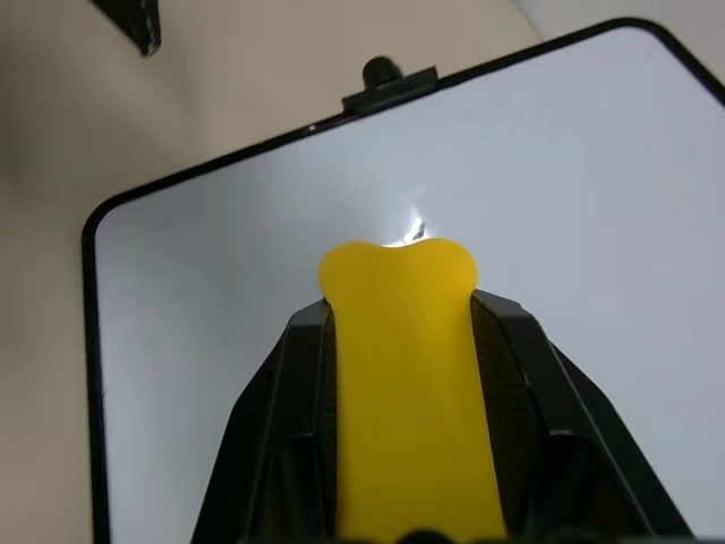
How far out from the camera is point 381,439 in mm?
82

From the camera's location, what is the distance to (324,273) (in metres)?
0.101

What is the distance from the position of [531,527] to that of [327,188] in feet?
0.318

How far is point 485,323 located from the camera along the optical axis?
8.7 centimetres

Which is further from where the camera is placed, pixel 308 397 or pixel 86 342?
pixel 86 342

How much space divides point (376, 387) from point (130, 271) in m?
0.082

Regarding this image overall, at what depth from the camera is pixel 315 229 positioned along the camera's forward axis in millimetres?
128

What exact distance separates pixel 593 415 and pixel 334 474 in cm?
4.1

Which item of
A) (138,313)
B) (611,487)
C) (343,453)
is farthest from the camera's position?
(138,313)

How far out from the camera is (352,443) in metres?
0.081

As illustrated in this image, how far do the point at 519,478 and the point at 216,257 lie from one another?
94mm

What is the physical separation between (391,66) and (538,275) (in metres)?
0.078

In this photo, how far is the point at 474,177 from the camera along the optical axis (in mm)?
129

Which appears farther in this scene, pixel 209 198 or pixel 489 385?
pixel 209 198

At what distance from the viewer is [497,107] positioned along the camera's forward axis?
0.135 metres

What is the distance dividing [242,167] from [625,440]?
0.384 feet

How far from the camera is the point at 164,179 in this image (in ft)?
0.451

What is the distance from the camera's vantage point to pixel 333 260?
0.336ft

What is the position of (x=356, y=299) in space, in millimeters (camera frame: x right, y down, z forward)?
(0, 6, 97)

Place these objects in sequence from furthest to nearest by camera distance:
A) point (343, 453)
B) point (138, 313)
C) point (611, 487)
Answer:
point (138, 313) > point (343, 453) > point (611, 487)

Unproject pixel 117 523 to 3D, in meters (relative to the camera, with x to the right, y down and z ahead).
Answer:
(-0.056, 0.058, 0.103)

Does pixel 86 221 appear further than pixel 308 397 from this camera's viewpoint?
Yes

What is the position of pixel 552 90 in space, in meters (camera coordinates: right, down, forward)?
(0.059, -0.055, 0.134)
